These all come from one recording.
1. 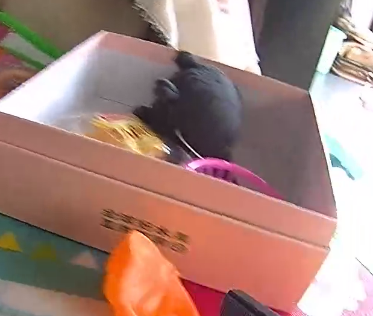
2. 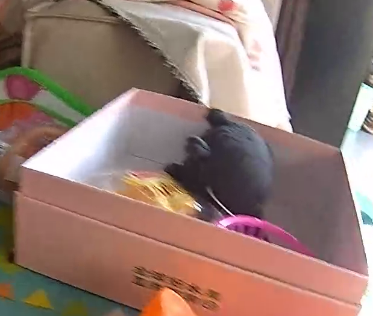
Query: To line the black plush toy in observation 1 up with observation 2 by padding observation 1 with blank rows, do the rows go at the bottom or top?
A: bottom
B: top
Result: B
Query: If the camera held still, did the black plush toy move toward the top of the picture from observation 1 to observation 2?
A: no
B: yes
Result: A
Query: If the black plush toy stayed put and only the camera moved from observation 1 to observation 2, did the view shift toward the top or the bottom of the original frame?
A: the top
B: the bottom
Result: A
